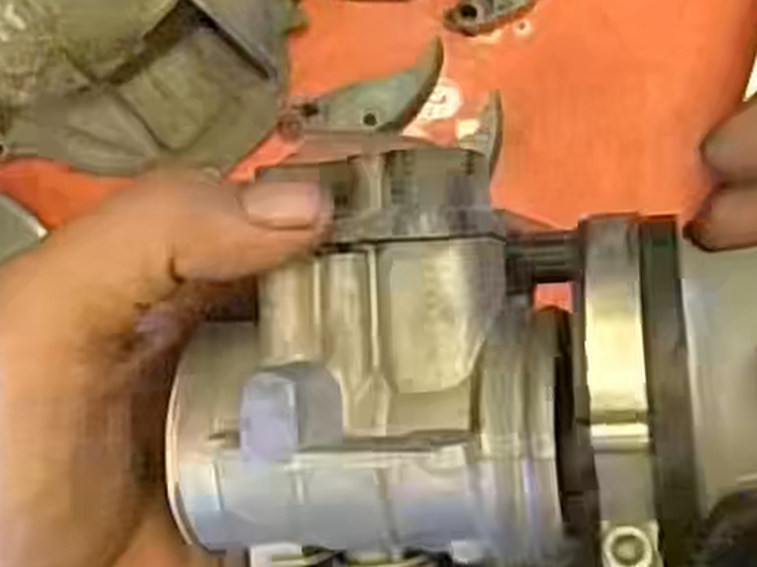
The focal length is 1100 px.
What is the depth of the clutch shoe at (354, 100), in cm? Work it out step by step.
Edges: (283, 128), (443, 53)
Real size across the line of sight ~ 9.6 cm
Apparent size = sqrt((443 - 283)**2 + (128 - 53)**2) = 177 px
Distance from the camera = focal length * real size / apparent size = 1100 * 9.6 / 177 = 59.7 cm
